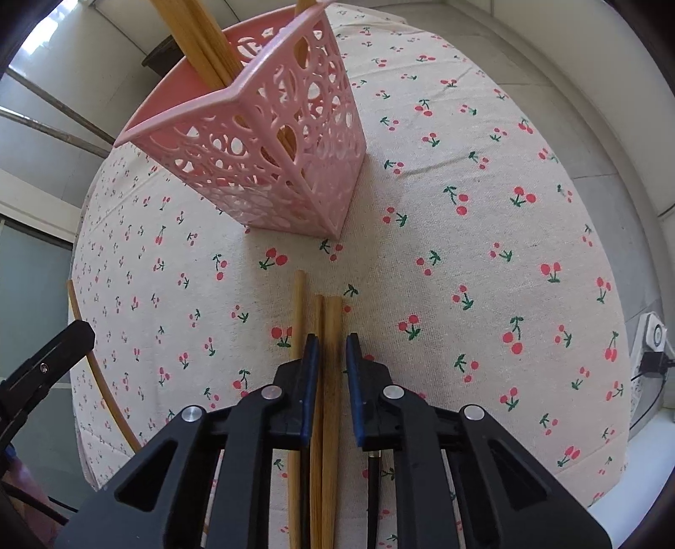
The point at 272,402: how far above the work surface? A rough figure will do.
Its height is 2 inches.
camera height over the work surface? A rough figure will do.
The camera is at 5 inches.
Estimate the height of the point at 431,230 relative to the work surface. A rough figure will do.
It's 0 inches up.
